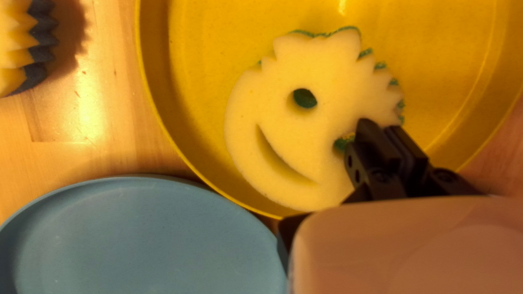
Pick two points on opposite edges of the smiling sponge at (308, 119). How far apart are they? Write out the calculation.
Physical span ≈ 9.4 cm
Endpoints: (249, 183), (371, 53)
Span in the image = √((371 - 249)² + (183 - 53)²) = 178 px
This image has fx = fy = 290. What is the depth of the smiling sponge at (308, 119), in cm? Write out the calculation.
Depth = focal length × physical span / span in the image = 290 × 9.4 / 178 = 15.3 cm
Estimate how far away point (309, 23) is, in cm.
18.9
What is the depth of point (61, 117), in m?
0.20
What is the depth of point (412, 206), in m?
0.08
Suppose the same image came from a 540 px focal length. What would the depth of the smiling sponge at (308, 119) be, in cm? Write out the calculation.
Depth = focal length × physical span / span in the image = 540 × 9.4 / 178 = 28.5 cm
